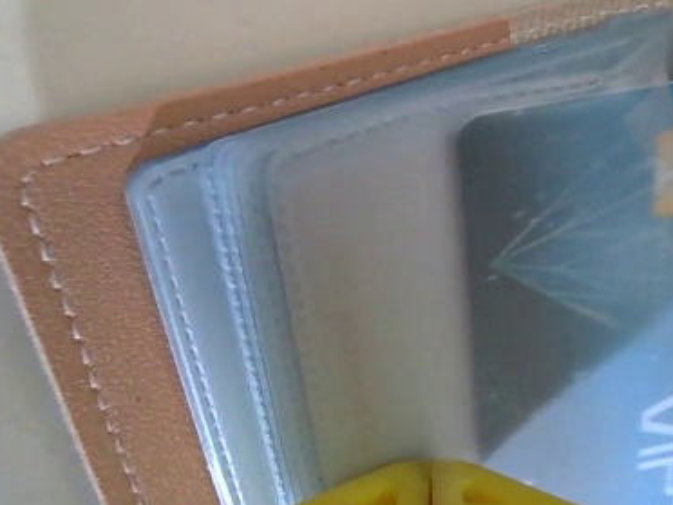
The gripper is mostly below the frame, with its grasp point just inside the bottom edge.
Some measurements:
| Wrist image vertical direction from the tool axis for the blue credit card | up |
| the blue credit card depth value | 94 mm |
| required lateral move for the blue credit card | right |
